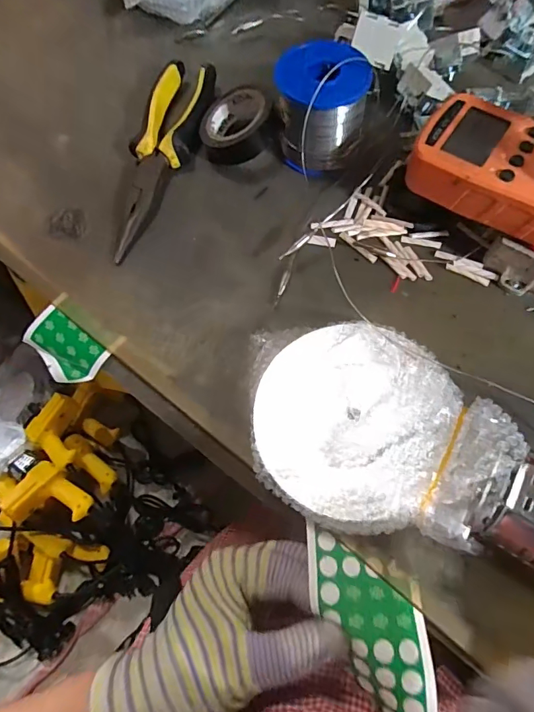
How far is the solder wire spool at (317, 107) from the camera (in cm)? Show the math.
Edge pixels: (319, 39), (319, 176)
Physical size across the line of sight ≈ 10.0 cm
Apparent size = 176 - 39 = 137 px
Focal length ≈ 430 px
Distance from the camera = focal length · physical size / apparent size = 430 · 10.0 / 137 = 31.4 cm
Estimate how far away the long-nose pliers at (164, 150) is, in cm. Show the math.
Edge pixels: (184, 67), (114, 263)
Physical size across the line of sight ≈ 16.4 cm
Apparent size = √((184 - 114)² + (263 - 67)²) = 208 px
Distance from the camera = focal length · physical size / apparent size = 430 · 16.4 / 208 = 33.9 cm
